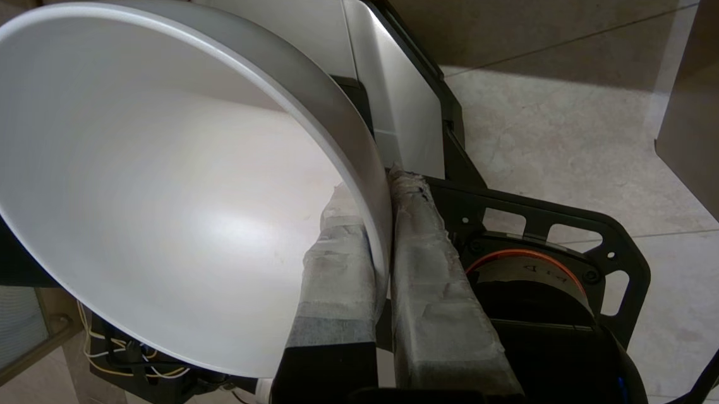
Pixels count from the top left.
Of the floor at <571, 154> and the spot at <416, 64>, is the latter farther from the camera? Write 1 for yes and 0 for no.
0
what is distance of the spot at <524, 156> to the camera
70.1 cm
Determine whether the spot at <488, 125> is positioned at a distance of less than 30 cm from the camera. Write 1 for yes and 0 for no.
0
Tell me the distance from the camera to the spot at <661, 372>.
76.0 cm
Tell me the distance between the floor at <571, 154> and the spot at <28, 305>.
156.5 cm
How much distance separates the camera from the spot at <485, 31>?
65.0 cm
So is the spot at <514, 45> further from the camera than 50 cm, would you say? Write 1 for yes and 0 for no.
1
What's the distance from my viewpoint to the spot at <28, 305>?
124.6 cm
